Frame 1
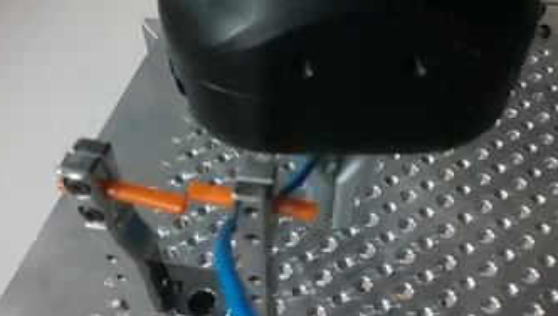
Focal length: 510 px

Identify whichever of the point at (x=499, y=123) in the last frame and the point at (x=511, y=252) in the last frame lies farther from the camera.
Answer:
The point at (x=499, y=123) in the last frame.
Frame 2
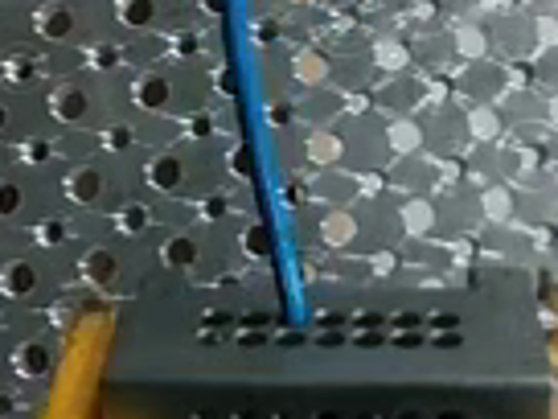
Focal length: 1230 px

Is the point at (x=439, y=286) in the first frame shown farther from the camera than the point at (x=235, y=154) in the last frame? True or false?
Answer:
False.
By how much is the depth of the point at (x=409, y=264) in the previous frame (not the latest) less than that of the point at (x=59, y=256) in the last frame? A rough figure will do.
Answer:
6 cm.
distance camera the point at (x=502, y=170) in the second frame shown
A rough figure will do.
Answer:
Roughly 32 cm.
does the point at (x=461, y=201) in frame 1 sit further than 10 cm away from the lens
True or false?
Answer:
True.
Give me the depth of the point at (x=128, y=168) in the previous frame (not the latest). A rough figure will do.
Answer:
Roughly 31 cm.
